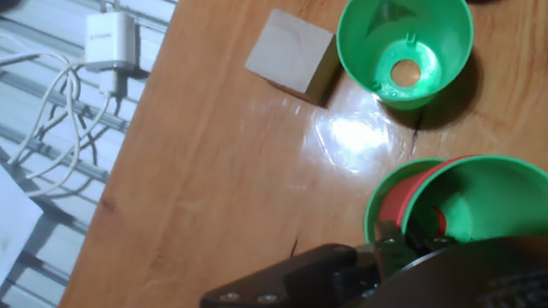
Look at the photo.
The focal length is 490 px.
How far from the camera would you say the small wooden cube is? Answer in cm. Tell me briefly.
Around 33.2 centimeters.
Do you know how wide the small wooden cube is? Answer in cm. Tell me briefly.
6.5 centimeters, roughly.
